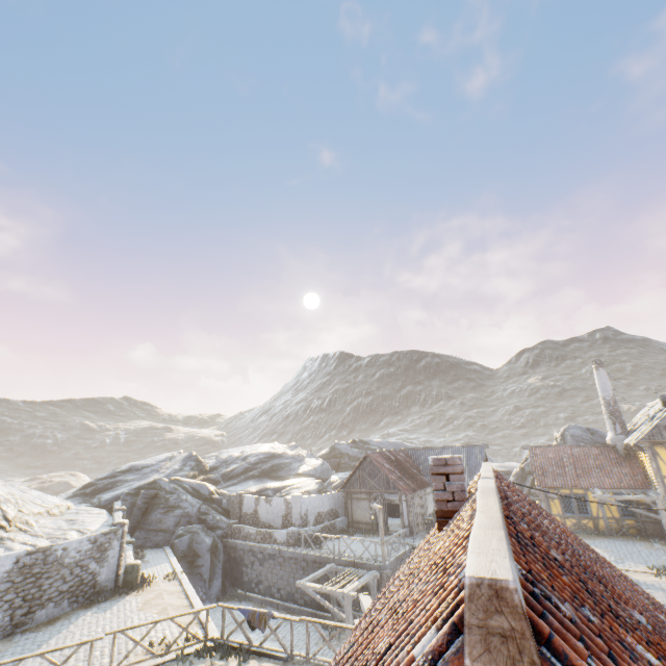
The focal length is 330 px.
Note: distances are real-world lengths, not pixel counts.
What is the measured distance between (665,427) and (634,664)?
26.4m

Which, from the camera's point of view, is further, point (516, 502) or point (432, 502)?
point (432, 502)

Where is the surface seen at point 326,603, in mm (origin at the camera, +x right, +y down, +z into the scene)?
(-344, 13735, 16938)

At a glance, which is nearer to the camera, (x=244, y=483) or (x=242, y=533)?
(x=242, y=533)

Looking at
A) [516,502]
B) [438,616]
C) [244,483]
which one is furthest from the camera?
[244,483]

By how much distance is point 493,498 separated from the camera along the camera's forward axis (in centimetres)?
325

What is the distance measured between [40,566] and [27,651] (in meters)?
3.25

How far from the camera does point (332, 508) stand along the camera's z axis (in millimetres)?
27125

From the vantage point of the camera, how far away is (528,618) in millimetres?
1368

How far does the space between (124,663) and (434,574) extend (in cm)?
1391

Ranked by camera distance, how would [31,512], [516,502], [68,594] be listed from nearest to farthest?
[516,502] → [68,594] → [31,512]

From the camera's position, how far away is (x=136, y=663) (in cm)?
1087

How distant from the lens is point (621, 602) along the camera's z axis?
3.25 m

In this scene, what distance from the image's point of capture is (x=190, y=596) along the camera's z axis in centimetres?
1581

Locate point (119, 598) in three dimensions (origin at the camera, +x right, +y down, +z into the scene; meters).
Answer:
(-10.46, 13.00, 16.28)

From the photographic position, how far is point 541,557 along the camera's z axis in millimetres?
2691

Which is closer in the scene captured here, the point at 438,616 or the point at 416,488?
the point at 438,616

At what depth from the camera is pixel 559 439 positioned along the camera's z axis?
1305 inches

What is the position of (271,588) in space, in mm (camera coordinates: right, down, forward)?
(-4207, 17358, 22625)

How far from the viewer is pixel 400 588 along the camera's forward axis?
465cm

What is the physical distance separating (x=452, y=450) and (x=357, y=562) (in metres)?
14.4

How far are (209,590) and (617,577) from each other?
26.3 metres

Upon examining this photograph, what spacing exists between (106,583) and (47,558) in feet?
11.6
